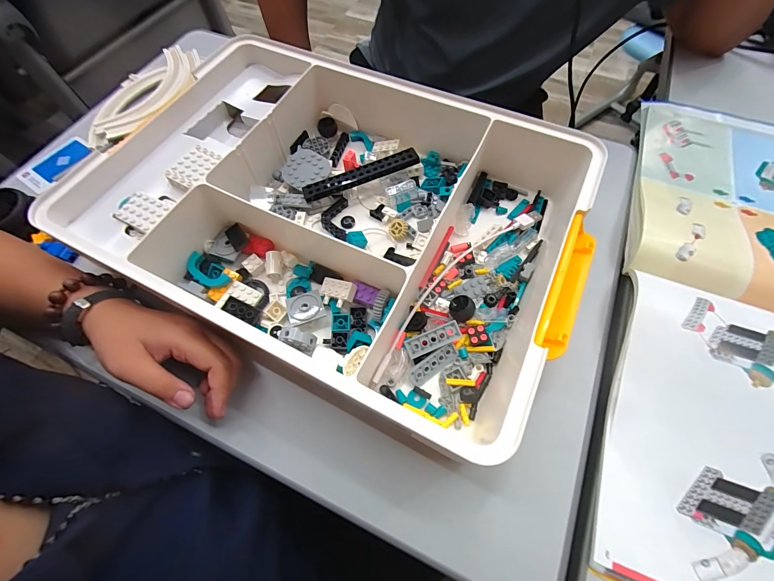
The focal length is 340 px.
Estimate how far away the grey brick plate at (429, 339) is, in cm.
28.4
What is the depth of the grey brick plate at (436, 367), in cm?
28.6
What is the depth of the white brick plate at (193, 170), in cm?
31.6
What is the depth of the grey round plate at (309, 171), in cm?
36.9
